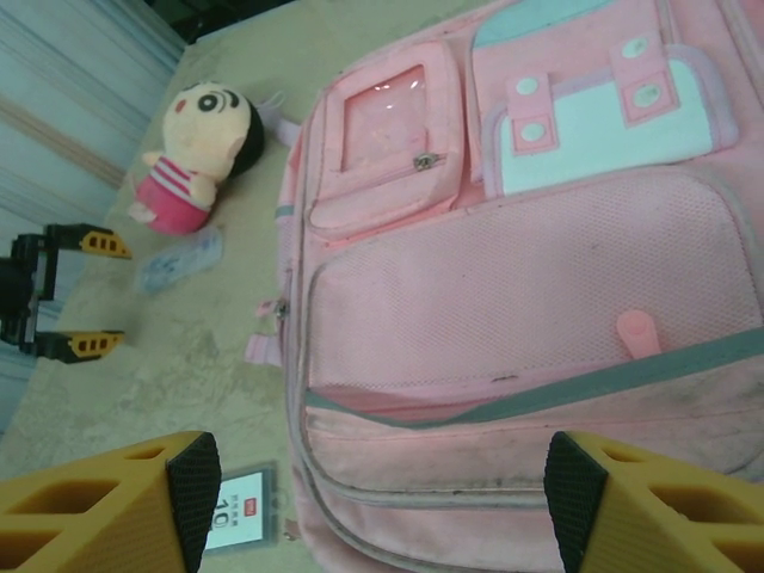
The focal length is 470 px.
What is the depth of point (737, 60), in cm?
24.2
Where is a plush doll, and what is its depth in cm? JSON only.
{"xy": [213, 130], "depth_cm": 48.1}
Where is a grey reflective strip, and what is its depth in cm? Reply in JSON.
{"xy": [696, 358], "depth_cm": 17.2}
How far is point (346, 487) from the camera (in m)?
0.23
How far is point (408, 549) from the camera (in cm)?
21.6
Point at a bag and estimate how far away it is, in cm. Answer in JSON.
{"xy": [521, 209], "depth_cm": 24.7}
